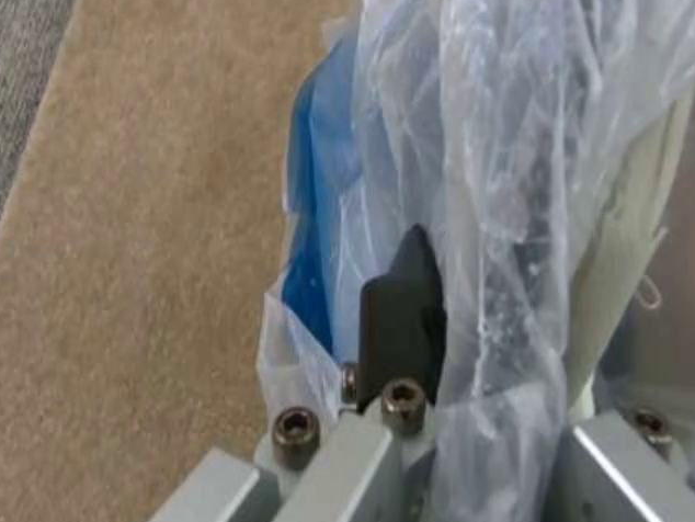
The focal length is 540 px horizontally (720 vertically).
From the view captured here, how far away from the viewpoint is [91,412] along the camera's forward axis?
36.2 centimetres

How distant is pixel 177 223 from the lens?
41.1cm

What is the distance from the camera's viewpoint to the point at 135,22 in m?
0.47

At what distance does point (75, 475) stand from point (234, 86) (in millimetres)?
251

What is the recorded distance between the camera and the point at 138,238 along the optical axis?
1.330 feet

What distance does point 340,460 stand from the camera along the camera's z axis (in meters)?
0.08

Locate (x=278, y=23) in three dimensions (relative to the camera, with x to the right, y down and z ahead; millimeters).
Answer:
(-59, -158, 480)

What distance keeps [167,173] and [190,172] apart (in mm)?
17

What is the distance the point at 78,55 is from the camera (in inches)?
17.93

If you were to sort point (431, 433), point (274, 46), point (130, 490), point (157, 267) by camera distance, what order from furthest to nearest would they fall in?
point (274, 46) > point (157, 267) > point (130, 490) > point (431, 433)

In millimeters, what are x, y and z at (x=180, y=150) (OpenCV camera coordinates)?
(-131, -65, 432)

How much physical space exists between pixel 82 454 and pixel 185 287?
0.343 ft

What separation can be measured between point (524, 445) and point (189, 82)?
0.42 m

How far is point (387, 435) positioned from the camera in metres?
0.09

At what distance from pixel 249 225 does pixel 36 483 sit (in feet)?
0.62

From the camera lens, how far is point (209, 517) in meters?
0.07

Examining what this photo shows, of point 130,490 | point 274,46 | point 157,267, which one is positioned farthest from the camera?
point 274,46

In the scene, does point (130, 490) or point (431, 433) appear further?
point (130, 490)

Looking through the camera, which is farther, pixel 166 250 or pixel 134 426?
pixel 166 250

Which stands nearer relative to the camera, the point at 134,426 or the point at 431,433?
the point at 431,433

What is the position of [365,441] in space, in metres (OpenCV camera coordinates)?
(0.003, 0.022, 0.086)

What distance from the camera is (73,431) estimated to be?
1.175ft
